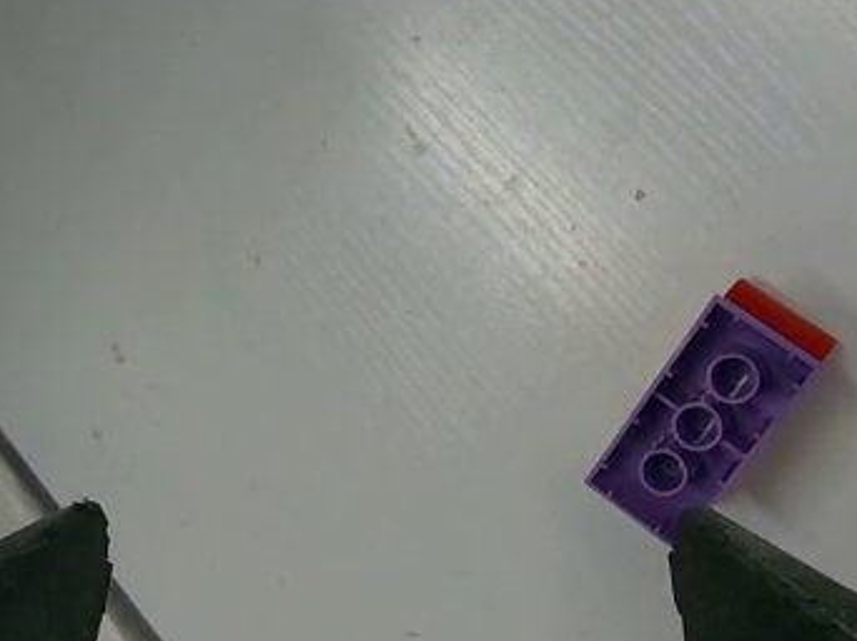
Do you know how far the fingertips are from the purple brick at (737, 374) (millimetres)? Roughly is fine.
Something like 136 mm.
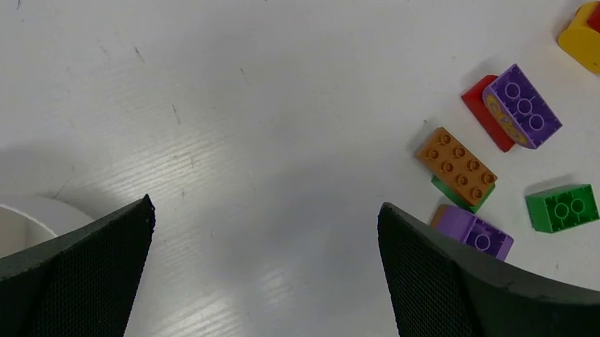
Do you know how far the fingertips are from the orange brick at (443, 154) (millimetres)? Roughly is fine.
Something like 214 mm.
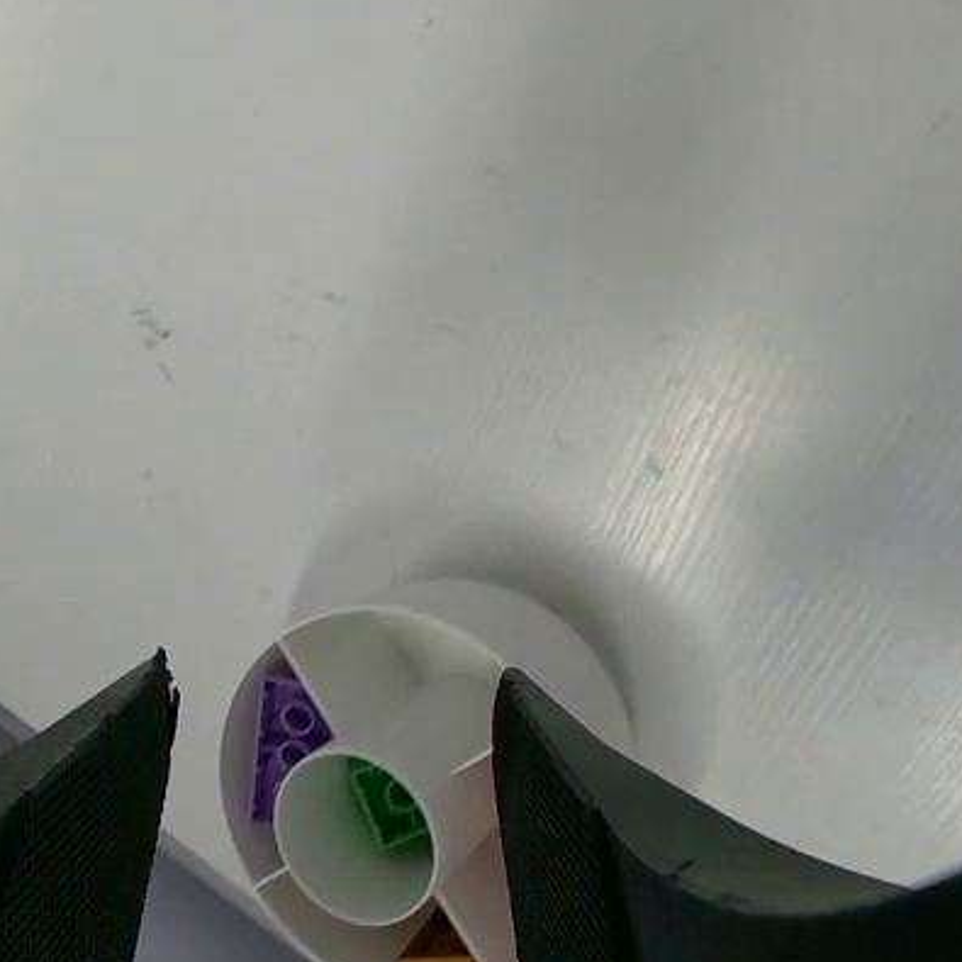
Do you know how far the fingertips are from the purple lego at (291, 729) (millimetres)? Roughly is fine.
Something like 230 mm.
